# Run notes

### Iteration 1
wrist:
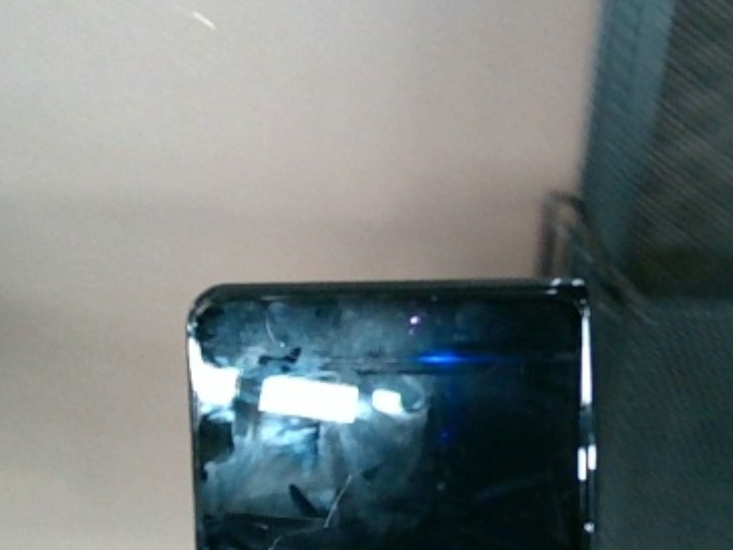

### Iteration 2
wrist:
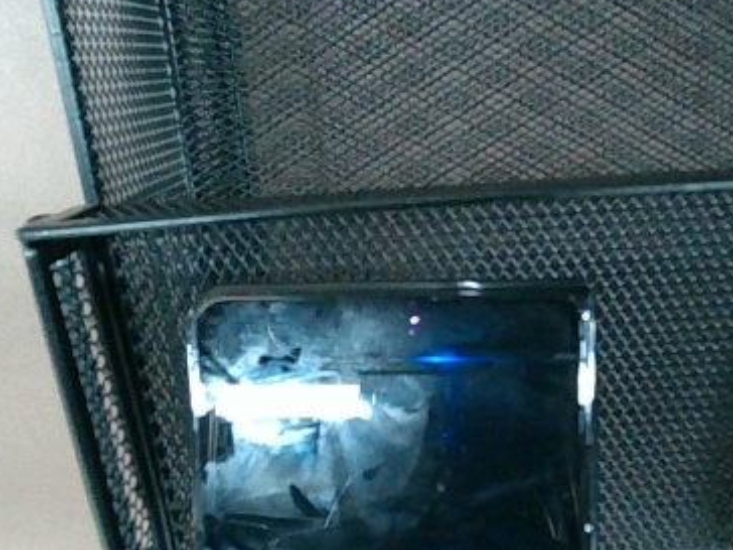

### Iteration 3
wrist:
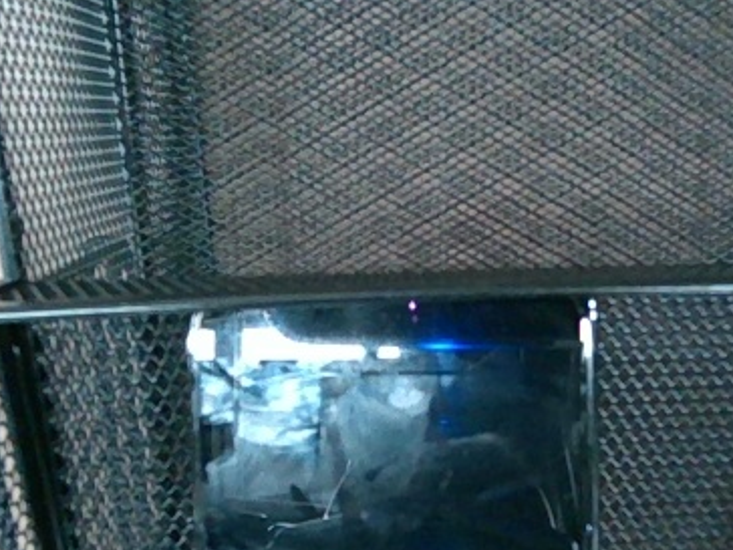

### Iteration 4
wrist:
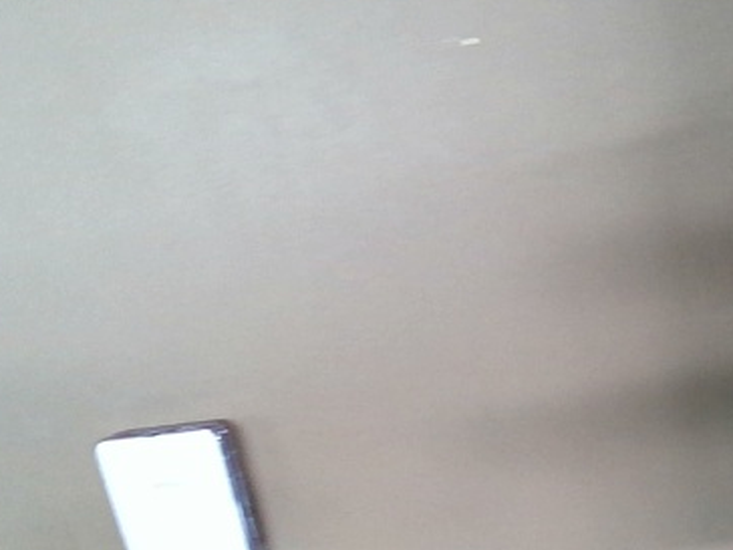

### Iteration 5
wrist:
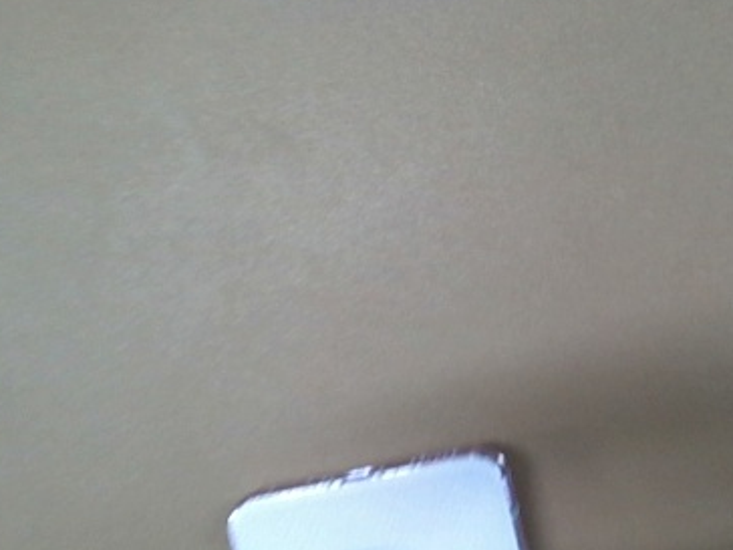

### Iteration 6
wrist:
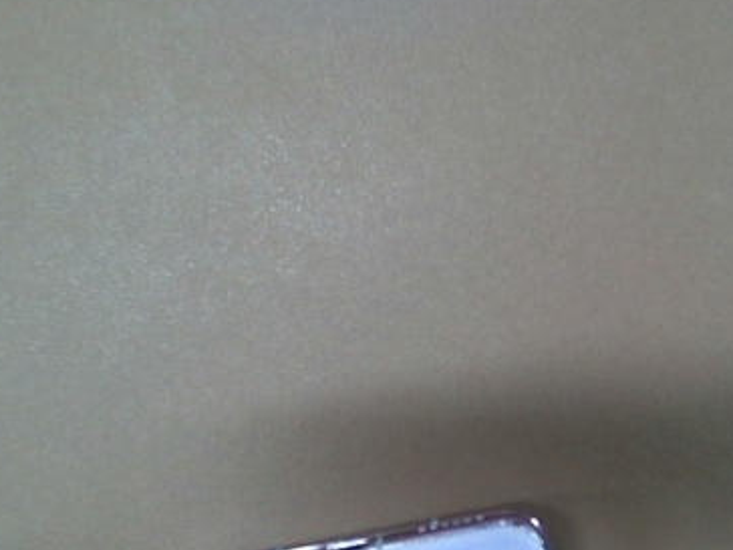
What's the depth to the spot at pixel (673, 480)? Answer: 15.3 cm
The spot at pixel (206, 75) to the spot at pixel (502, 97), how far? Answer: 6.1 cm
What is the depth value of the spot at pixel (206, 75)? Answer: 16.9 cm
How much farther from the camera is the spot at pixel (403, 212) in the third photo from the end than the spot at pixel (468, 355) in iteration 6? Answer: 23.4 cm
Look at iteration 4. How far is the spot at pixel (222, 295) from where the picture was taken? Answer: 42.3 cm
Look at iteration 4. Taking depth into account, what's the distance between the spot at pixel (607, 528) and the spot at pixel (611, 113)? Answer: 21.4 cm
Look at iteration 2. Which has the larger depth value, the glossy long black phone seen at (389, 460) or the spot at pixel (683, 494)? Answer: the spot at pixel (683, 494)
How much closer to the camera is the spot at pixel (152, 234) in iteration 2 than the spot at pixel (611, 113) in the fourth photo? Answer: 18.3 cm
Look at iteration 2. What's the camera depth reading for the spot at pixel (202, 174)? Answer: 28.3 cm
